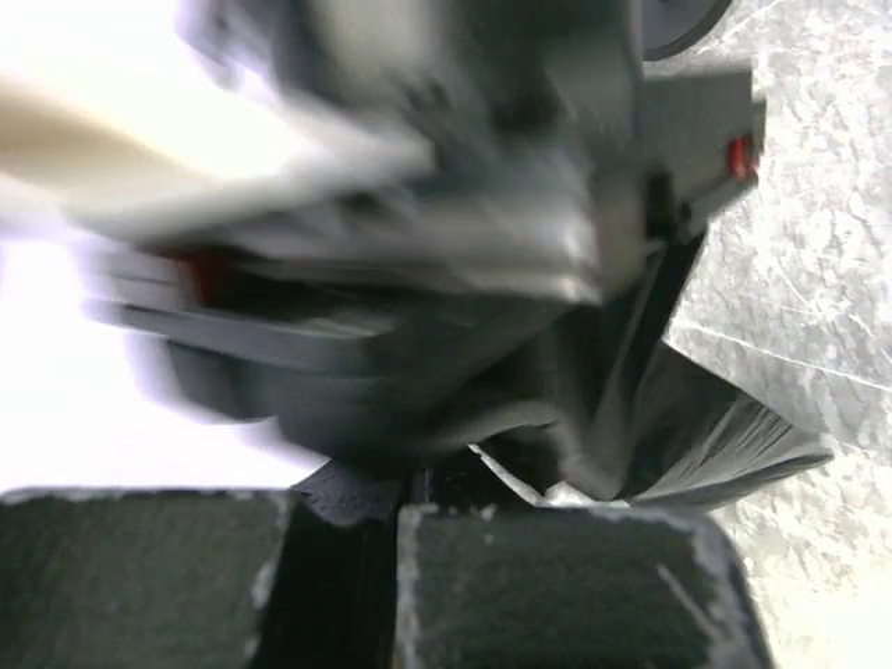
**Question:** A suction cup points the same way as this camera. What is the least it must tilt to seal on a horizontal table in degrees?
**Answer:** 47 deg

